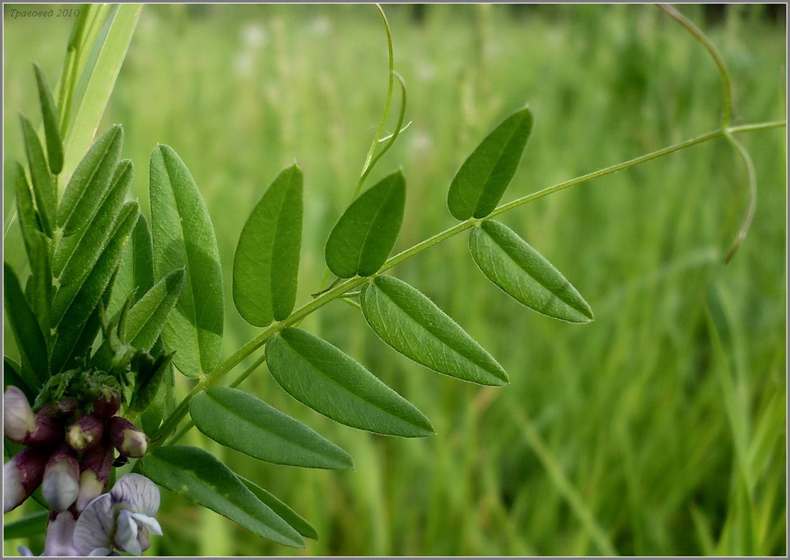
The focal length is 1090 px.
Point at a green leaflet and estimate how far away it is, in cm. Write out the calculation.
Position in the image: (189, 254)
Edge pixels: (167, 147), (204, 371)
Span in pixels = sqrt((204 - 167)^2 + (371 - 147)^2) = 227 px
True span ≈ 2.5 cm
Distance = focal length * true span / span in pixels = 1090 * 2.5 / 227 = 12.0 cm
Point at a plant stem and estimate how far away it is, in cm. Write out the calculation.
Position in the image: (407, 253)
Edge pixels: (156, 443), (781, 125)
Span in pixels = sqrt((781 - 156)^2 + (443 - 125)^2) = 701 px
True span ≈ 7.5 cm
Distance = focal length * true span / span in pixels = 1090 * 7.5 / 701 = 11.7 cm
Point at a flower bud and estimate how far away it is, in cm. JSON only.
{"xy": [62, 479], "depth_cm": 10.3}
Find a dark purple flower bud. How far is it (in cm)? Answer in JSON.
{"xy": [94, 473], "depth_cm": 10.6}
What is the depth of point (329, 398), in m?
0.117
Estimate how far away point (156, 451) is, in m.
0.115
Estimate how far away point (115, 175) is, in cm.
11.8
